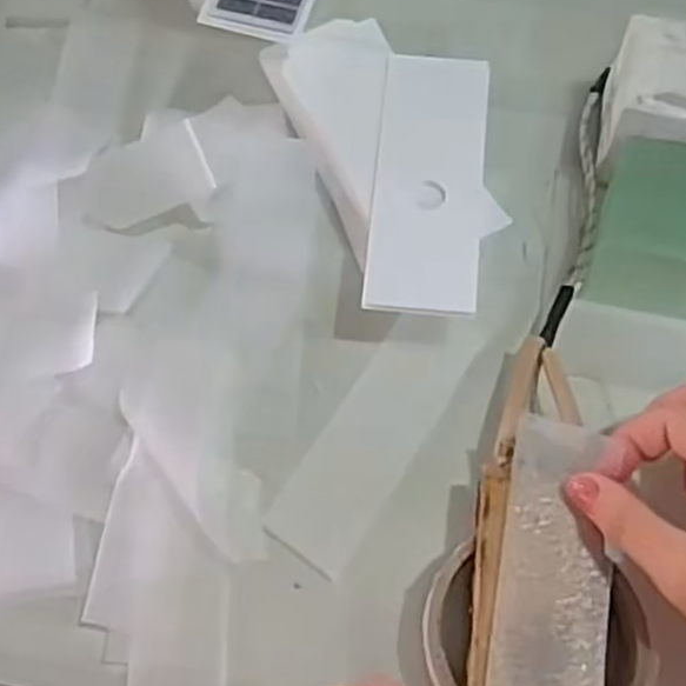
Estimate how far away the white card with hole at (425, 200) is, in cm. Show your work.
Edge pixels: (436, 57), (417, 311)
Real size ≈ 12.4 cm
Size in pixels = √((436 − 417)² + (311 − 57)²) = 255 px
Focal length ≈ 890 px
Depth = focal length × real size / size in pixels = 890 × 12.4 / 255 = 43.3 cm
